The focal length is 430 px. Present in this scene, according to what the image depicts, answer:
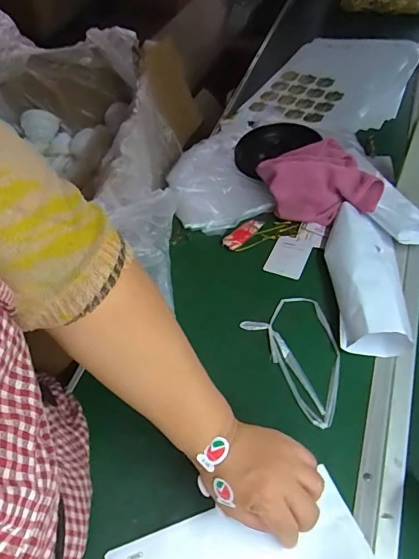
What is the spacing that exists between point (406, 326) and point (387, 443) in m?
0.12

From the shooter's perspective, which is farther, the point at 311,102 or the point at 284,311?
the point at 311,102

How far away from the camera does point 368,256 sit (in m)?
0.56

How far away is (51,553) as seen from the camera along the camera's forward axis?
297 millimetres

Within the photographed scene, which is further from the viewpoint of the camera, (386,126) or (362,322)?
(386,126)

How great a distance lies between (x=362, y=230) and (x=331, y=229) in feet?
0.14

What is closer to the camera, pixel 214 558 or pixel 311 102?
pixel 214 558

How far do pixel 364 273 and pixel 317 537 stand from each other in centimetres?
29.5

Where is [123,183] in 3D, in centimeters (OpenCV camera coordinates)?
(-12.3, -13.5, 62.3)

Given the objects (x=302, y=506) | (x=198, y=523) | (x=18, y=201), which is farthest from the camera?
(x=198, y=523)

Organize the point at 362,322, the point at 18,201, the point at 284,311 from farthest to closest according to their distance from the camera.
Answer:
1. the point at 284,311
2. the point at 362,322
3. the point at 18,201

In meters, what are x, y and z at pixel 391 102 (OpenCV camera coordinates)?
(0.362, -0.350, 0.924)

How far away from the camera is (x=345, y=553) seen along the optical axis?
1.213ft

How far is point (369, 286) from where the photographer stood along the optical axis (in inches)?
20.09

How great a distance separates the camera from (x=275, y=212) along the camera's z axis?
2.172 ft

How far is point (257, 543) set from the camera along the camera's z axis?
383mm

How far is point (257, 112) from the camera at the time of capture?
847mm

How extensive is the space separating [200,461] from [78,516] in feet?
0.38

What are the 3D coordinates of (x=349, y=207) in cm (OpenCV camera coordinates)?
(19.2, -9.8, 62.2)

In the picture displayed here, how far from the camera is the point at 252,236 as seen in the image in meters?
0.64

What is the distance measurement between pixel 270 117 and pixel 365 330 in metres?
0.48

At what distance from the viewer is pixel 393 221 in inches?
22.96

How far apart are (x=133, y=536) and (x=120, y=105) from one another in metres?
0.91
